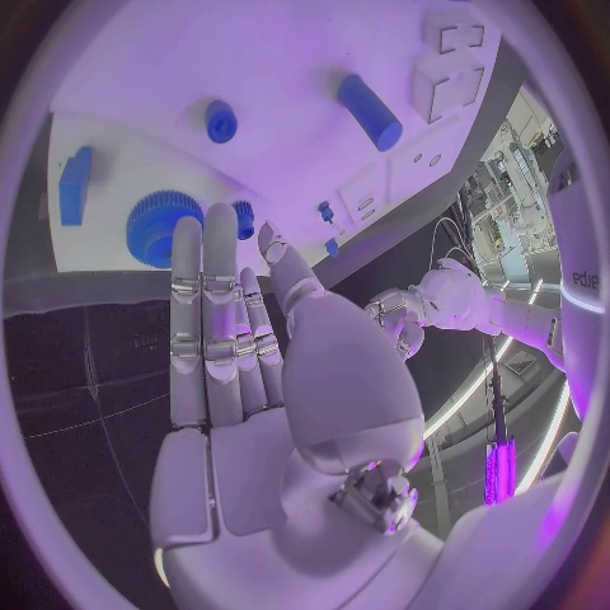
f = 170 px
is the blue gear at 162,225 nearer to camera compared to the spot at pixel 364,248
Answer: yes
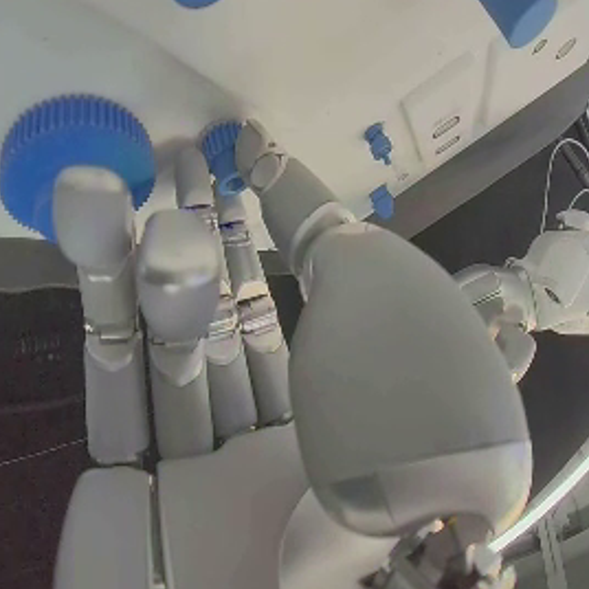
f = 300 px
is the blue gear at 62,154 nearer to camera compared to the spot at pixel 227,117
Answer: yes
